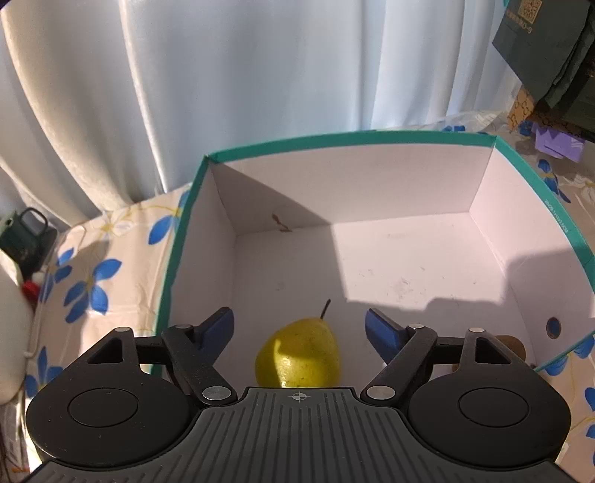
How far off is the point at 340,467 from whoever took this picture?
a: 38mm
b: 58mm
a

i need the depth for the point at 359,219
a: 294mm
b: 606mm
a

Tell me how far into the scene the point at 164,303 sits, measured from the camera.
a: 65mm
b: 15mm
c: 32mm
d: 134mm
d

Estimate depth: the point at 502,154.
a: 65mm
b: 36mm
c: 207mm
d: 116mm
c

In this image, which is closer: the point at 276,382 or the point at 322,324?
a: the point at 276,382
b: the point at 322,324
a

